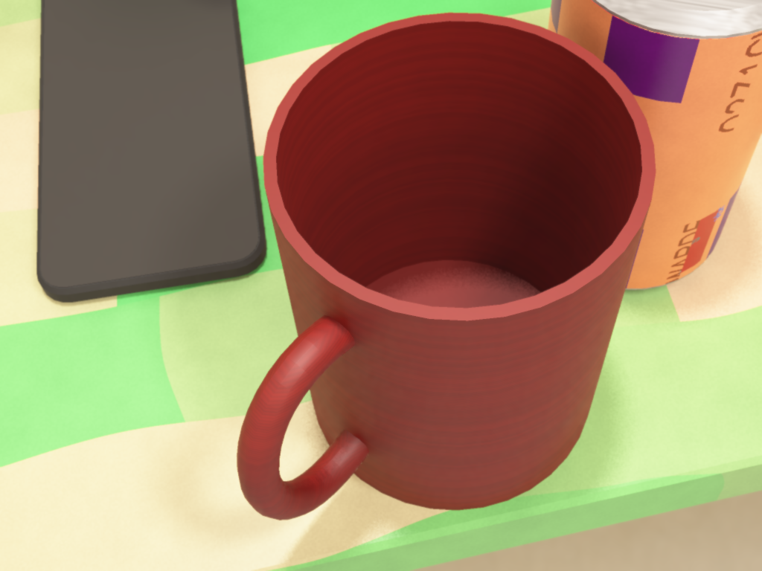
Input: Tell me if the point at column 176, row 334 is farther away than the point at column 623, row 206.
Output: Yep.
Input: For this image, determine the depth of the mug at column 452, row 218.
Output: 0.335m.
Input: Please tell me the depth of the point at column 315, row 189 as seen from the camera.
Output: 0.286m.
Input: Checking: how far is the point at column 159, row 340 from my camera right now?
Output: 0.348m.
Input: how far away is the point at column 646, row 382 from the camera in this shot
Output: 0.333m.
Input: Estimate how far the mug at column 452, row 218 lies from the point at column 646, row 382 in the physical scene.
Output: 0.079m.
